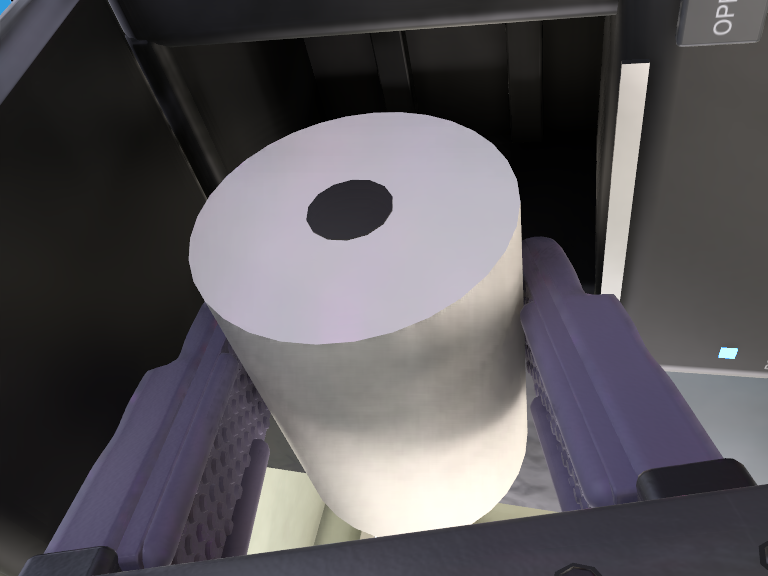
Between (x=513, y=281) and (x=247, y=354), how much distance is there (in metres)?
0.047

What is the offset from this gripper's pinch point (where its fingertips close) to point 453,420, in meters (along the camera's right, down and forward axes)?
(0.012, 0.018, -0.034)

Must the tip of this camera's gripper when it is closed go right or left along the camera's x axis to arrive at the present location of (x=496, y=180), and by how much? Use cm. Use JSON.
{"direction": "right", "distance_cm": 1.9}

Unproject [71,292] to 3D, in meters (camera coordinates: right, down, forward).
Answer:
(-0.061, 0.001, 0.126)

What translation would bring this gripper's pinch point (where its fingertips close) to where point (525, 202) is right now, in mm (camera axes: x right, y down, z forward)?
(50, -37, 77)

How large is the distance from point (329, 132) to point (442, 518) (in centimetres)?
8.9

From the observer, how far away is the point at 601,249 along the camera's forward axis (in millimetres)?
179

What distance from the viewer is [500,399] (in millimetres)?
128

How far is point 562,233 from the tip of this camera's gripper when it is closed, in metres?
0.090

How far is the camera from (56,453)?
0.383 feet

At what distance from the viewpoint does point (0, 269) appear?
0.108m

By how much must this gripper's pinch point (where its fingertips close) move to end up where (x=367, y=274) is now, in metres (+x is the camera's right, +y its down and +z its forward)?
(-0.003, -0.009, -0.048)

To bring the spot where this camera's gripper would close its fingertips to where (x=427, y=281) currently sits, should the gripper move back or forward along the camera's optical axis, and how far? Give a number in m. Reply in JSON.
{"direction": "back", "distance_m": 0.052}

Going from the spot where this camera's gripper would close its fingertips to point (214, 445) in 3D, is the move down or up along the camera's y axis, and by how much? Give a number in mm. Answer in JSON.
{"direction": "down", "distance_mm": 21}

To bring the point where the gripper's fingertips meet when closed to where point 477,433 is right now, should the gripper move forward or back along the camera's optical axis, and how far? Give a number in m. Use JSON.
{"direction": "back", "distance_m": 0.025}

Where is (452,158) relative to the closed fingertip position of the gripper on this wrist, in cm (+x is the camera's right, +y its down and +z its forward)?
(1.2, -3.1, -3.2)

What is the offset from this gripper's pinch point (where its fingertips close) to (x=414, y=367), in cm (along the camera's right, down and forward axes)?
(0.4, 0.6, -4.9)

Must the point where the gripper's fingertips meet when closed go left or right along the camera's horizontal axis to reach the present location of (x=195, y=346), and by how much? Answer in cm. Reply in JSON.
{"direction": "left", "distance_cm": 3.8}

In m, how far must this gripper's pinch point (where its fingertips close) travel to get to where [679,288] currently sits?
0.080

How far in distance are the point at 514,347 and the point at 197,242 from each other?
0.063 metres
